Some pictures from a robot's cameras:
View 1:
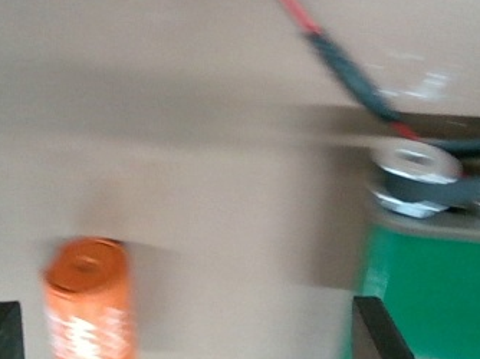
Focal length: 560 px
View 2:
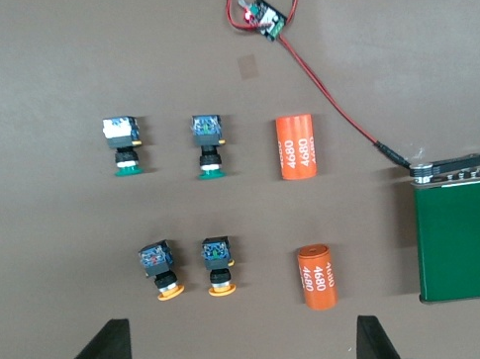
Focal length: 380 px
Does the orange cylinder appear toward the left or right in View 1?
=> left
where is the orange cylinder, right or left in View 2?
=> right
